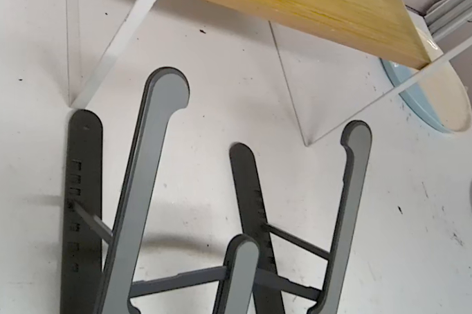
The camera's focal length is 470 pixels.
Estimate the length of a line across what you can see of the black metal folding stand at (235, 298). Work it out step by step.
Actual size: about 20.4 cm
Edges: (62, 290), (338, 303)
Size in the image = sqrt((338 - 62)^2 + (303 - 290)^2) = 276 px
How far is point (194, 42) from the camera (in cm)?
52.4
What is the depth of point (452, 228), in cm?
61.4
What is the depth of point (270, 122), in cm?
52.4
